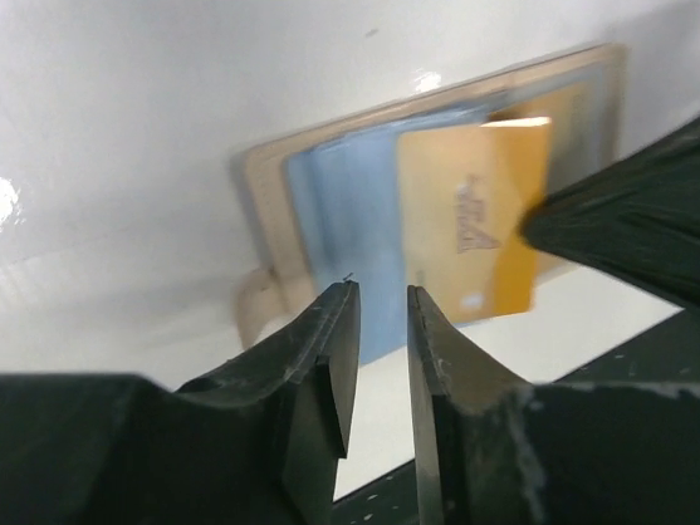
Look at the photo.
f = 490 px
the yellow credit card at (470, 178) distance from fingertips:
6cm
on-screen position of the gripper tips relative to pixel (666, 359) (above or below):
above
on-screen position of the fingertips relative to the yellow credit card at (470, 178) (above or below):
below
